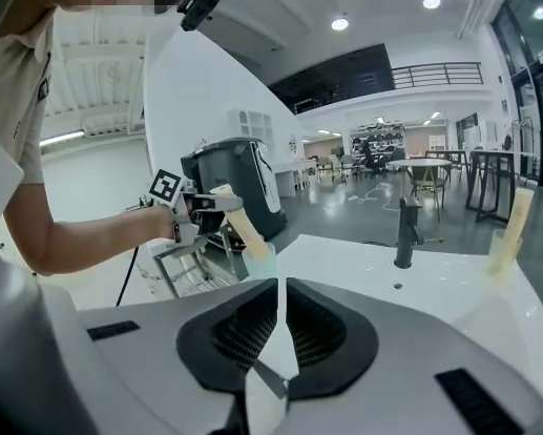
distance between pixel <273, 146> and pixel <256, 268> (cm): 340
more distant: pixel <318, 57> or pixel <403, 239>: pixel <318, 57>
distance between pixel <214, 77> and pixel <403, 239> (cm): 350
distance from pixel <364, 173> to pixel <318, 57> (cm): 511
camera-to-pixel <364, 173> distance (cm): 477
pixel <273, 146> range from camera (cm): 332
